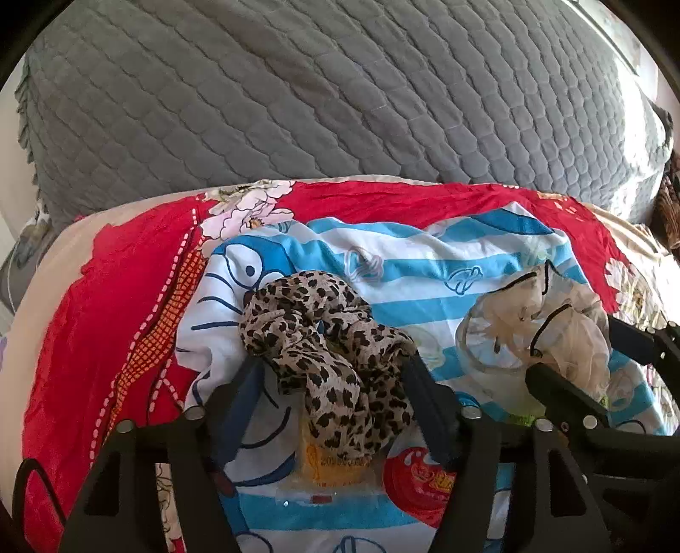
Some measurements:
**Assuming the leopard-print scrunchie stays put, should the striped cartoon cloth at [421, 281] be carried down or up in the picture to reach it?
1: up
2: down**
2: down

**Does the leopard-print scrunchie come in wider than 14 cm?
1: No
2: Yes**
1: No

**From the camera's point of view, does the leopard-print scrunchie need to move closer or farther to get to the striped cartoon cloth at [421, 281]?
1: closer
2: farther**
2: farther

